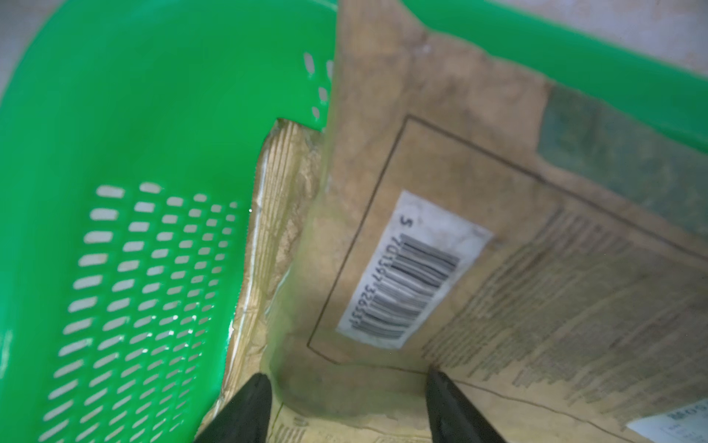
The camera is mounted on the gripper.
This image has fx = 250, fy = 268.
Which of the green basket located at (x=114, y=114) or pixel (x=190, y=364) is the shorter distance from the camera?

green basket located at (x=114, y=114)

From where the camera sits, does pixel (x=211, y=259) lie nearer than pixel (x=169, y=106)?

no

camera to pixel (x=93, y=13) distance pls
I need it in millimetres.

60

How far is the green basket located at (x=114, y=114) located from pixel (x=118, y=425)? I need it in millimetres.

113

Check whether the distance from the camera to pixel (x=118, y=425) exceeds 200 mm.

no

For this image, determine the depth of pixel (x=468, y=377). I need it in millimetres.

94

